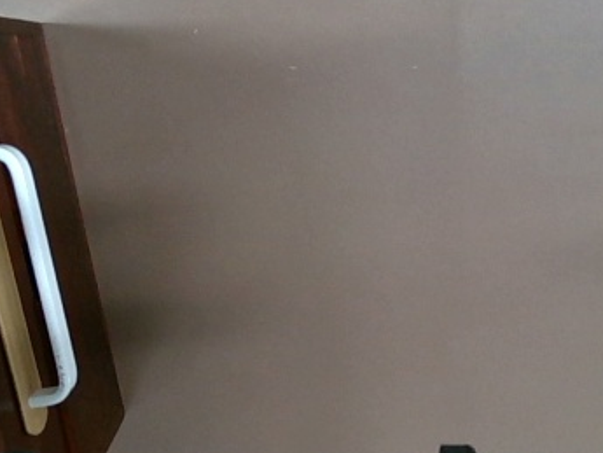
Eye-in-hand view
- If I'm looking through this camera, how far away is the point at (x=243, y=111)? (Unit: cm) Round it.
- Roughly 54 cm.
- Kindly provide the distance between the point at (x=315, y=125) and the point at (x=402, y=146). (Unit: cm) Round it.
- Somewhere around 7 cm.
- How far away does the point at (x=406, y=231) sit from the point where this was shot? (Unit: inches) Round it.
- That's 22 in.
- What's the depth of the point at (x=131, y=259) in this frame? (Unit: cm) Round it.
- Around 58 cm.
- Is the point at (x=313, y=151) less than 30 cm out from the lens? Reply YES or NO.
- NO
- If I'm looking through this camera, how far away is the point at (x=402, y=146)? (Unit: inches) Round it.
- It's about 22 in away.
